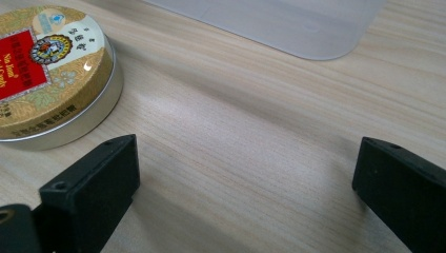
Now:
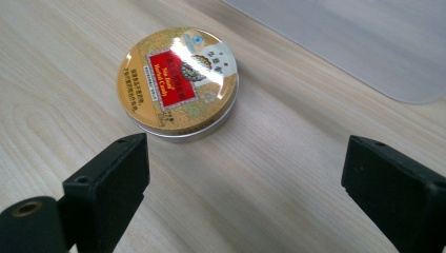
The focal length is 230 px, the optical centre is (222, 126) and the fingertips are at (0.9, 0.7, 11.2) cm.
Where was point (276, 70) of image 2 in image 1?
[172, 48]
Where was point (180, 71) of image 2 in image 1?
[29, 55]
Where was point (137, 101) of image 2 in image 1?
out of view
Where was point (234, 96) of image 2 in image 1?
[106, 76]
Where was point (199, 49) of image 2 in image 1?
[57, 27]
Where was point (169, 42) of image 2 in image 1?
[18, 25]
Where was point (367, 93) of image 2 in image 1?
[276, 56]
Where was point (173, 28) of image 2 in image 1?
[23, 9]
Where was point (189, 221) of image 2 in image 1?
out of view
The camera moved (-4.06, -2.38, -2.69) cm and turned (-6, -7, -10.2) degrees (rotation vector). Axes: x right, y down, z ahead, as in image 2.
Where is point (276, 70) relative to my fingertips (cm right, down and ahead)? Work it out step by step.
In image 1: (172, 48)
Lens distortion: small
With the camera's turn undone = (172, 48) rotated by (6, 7, 10.2) degrees = (216, 16)
Parallax in x = 216 − 276 = -60 px
Pixels from centre = 216 − 222 = -6 px
Depth = (focal length × move right − pixels from centre × move ahead) ÷ parallax = (230 × (-4.06) − (-6) × (-2.69)) ÷ (-60) = (-933.8 − 16.14) ÷ (-60) = -949.94 ÷ (-60) = 15.8 cm
Right of the camera = (x − centre x) × depth ÷ focal length = (276 − 222) × 15.8 ÷ 230 = 3.7 cm
Down from the camera = (y − centre y) × depth ÷ focal length = (70 − 126) × 15.8 ÷ 230 = -3.8 cm
Offset = (right, down, depth) − fingertips = (3.7, -3.8, 15.8) − (0.9, 0.7, 11.2) = (2.8, -4.5, 4.6) cm
Between the fingers? no
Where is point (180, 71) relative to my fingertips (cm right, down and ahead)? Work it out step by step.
In image 1: (29, 55)
Lens distortion: small
With the camera's turn undone = (29, 55) rotated by (6, 7, 10.2) degrees = (82, 5)
Parallax in x = 82 − 180 = -98 px
Pixels from centre = 82 − 222 = -140 px
Depth = (focal length × move right − pixels from centre × move ahead) ÷ parallax = (230 × (-4.06) − (-140) × (-2.69)) ÷ (-98) = (-933.8 − 376.6) ÷ (-98) = -1310.4 ÷ (-98) = 13.4 cm
Right of the camera = (x − centre x) × depth ÷ focal length = (180 − 222) × 13.4 ÷ 230 = -2.4 cm
Down from the camera = (y − centre y) × depth ÷ focal length = (71 − 126) × 13.4 ÷ 230 = -3.2 cm
Offset = (right, down, depth) − fingertips = (-2.4, -3.2, 13.4) − (0.9, 0.7, 11.2) = (-3.3, -3.9, 2.2) cm
Between the fingers? no
